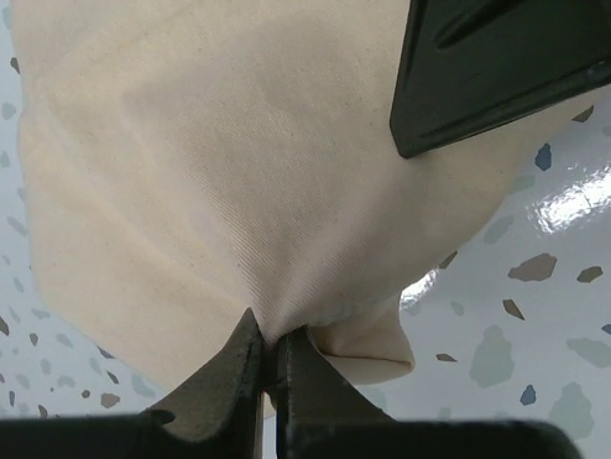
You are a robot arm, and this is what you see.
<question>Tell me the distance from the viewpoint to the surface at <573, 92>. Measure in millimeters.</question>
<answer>88 millimeters.</answer>
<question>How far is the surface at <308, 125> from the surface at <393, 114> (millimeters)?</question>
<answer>25 millimeters.</answer>
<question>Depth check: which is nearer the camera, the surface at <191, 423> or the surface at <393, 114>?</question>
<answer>The surface at <191, 423>.</answer>
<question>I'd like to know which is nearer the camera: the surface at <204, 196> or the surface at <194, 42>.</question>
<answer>The surface at <204, 196>.</answer>
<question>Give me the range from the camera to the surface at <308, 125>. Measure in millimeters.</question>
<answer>140 millimeters.</answer>
